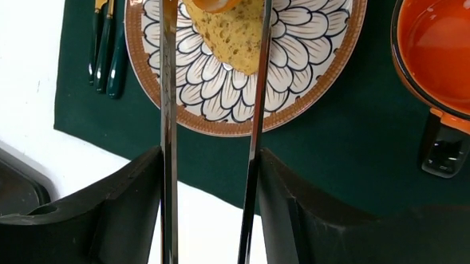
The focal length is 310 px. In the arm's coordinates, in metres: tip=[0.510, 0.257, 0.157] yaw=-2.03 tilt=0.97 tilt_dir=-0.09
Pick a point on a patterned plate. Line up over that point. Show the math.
Patterned plate: at (311, 45)
Where the gripper would land: (286, 138)
Error right in the picture ~ 0.023 m
Error up in the picture ~ 0.071 m
Picture right, in the arm's axes = (cos(yaw), sin(yaw)) = (cos(-2.03), sin(-2.03)) = (-0.443, -0.896)
Picture up, in the arm's axes = (-sin(yaw), cos(yaw)) = (0.896, -0.443)
Move = error right * picture right + error up * picture up = 0.023 * (-0.443, -0.896) + 0.071 * (0.896, -0.443) = (0.053, -0.052) m
Target = tip + move = (0.510, 0.257) + (0.053, -0.052) = (0.563, 0.205) m
Distance to move = sqrt(0.053**2 + (-0.052)**2) = 0.074 m
Lined up before the move (within 0.02 m)? 0.074 >= 0.02, so no
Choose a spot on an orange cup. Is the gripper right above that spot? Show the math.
Orange cup: at (437, 29)
Where the gripper would land: (286, 138)
Error right in the picture ~ 0.104 m
Error up in the picture ~ 0.075 m
Picture right, in the arm's axes = (cos(yaw), sin(yaw)) = (cos(-2.03), sin(-2.03)) = (-0.443, -0.896)
Picture up, in the arm's axes = (-sin(yaw), cos(yaw)) = (0.896, -0.443)
Move = error right * picture right + error up * picture up = 0.104 * (-0.443, -0.896) + 0.075 * (0.896, -0.443) = (0.021, -0.126) m
Target = tip + move = (0.510, 0.257) + (0.021, -0.126) = (0.531, 0.131) m
Distance to move = sqrt(0.021**2 + (-0.126)**2) = 0.128 m
Lined up (within 0.02 m)? 0.128 >= 0.02, so no
